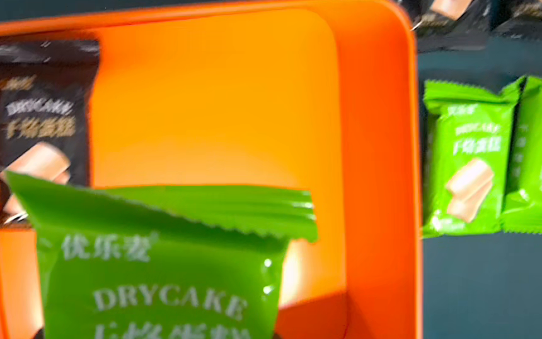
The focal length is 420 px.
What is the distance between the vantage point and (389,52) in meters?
0.186

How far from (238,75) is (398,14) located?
73mm

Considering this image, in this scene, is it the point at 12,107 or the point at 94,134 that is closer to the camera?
the point at 12,107

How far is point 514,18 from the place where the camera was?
0.815 ft

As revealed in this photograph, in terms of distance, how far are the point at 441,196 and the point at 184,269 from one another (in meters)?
0.210

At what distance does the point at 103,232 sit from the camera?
6.4cm

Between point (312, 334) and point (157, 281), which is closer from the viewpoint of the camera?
point (157, 281)

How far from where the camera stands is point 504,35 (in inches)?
10.23

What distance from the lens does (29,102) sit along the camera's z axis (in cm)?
16.3

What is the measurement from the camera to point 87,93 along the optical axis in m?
0.174

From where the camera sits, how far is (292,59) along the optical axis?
0.217 meters

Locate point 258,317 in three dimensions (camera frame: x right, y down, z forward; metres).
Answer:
(-0.003, 0.022, 0.074)

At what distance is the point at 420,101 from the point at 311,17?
75 mm

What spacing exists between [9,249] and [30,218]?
0.153 metres

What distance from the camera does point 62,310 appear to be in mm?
65

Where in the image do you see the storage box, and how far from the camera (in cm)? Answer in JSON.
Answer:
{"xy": [383, 155], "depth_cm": 20.5}

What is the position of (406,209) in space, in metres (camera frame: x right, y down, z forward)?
(0.052, 0.014, 0.198)

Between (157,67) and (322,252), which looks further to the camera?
(322,252)
